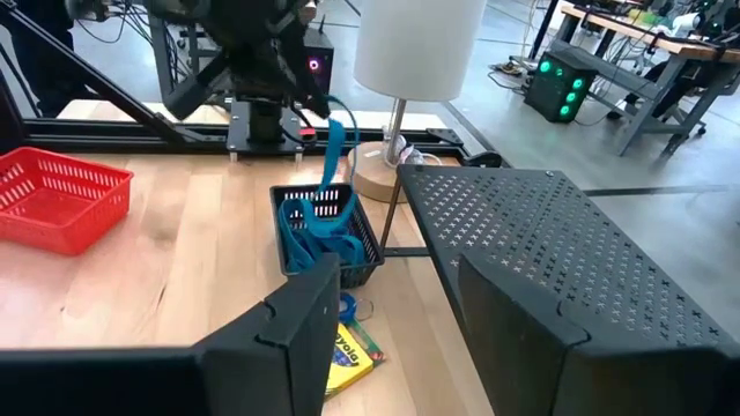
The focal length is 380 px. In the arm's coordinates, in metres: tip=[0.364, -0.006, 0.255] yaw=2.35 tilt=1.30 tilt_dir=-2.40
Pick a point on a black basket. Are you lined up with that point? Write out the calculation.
Black basket: pixel (331, 236)
Spot straight below the gripper: below the image
Gap right in the image ≈ -0.028 m
Gap up in the image ≈ 0.264 m
Image right, in the arm's axes = (cos(yaw), sin(yaw)) = (cos(2.35), sin(2.35)) = (-0.703, 0.711)
Image up, in the arm's axes = (-sin(yaw), cos(yaw)) = (-0.711, -0.703)
Move = gap right × image right + gap up × image up = -0.028 × (-0.703, 0.711) + 0.264 × (-0.711, -0.703) = (-0.168, -0.206) m
Target = tip + move = (0.364, -0.006) + (-0.168, -0.206) = (0.196, -0.212) m
Length of the move = √((-0.168)² + (-0.206)²) = 0.266 m
Lined up (within 0.02 m)? 0.266 ≥ 0.02, so no
